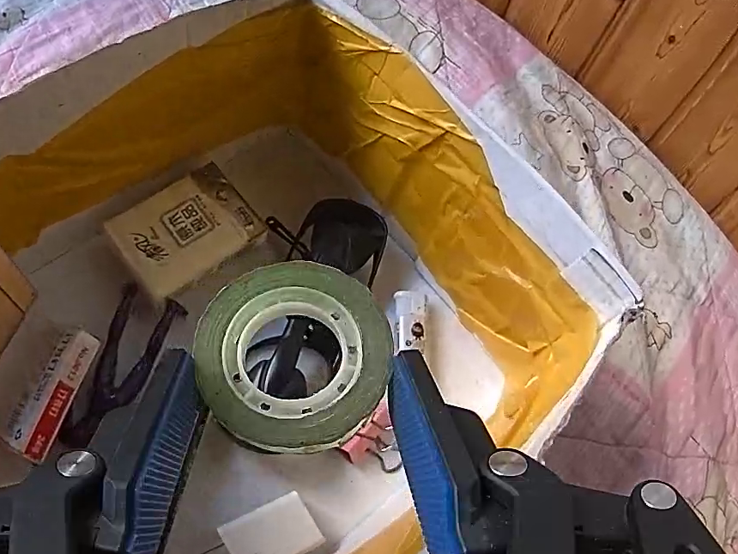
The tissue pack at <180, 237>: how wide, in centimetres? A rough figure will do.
7 centimetres
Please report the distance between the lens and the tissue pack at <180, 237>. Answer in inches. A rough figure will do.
10 inches
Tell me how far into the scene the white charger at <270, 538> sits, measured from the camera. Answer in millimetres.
203 millimetres
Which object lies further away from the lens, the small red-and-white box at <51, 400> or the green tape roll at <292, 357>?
The small red-and-white box
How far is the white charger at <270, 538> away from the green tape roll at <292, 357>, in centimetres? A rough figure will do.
13 centimetres
